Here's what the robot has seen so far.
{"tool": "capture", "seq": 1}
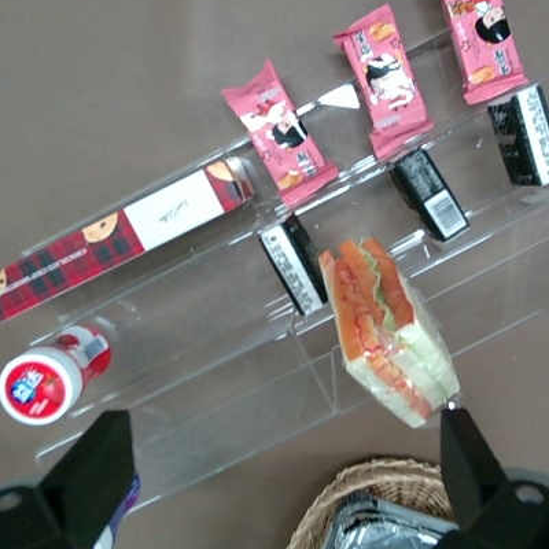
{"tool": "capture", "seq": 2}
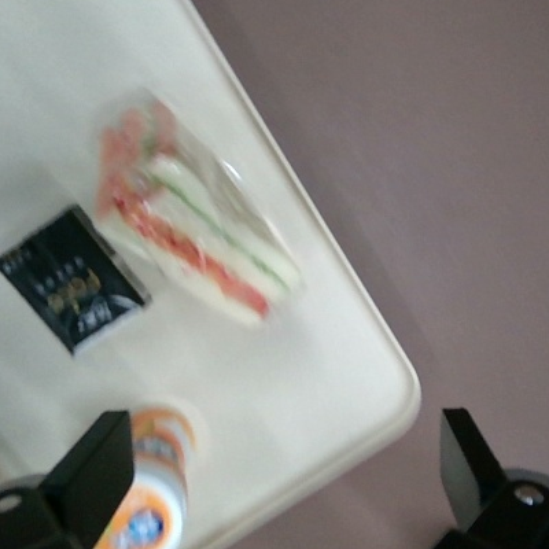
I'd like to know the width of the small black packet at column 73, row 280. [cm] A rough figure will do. 6 centimetres.
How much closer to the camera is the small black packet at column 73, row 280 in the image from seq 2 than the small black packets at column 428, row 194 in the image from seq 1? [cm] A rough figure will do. 10 centimetres.
